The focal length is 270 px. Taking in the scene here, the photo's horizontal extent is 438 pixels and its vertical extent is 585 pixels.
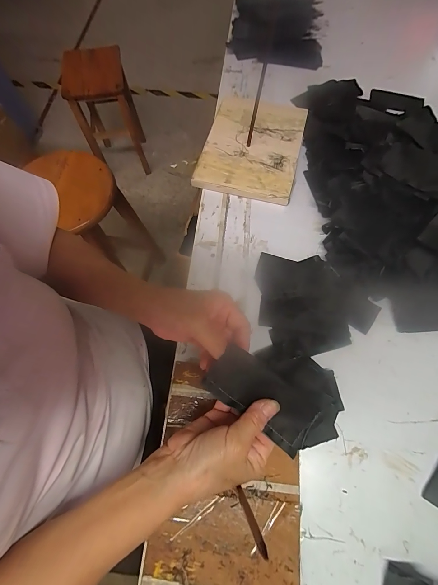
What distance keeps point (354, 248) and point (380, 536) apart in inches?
15.05

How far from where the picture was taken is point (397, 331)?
1.376ft

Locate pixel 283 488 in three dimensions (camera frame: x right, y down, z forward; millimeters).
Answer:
(81, 244, 338)

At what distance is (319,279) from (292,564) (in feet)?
1.203

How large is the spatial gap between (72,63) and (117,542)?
160.2cm

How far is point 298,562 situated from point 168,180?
1.598m

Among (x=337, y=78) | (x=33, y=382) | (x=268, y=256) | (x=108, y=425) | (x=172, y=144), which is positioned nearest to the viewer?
(x=33, y=382)

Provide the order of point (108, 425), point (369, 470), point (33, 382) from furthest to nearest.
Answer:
point (369, 470) > point (108, 425) > point (33, 382)

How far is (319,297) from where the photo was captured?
431mm

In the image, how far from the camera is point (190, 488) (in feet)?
0.709

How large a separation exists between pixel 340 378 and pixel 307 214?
28.9 cm

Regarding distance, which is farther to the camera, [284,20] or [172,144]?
[172,144]

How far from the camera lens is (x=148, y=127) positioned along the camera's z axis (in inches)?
72.75

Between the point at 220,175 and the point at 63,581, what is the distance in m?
0.551

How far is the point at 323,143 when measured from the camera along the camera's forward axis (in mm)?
495

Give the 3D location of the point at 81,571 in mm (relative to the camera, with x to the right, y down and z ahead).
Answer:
(-107, 216, 210)

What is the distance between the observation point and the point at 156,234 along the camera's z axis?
4.655 feet

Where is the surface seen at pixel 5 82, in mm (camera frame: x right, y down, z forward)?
(-1314, -1292, 1664)

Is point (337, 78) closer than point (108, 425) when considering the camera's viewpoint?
No

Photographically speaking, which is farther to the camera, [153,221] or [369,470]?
[153,221]

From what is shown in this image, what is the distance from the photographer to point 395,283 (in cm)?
43.0

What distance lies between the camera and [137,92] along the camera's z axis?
1.880m

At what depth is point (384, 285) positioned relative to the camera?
433 millimetres
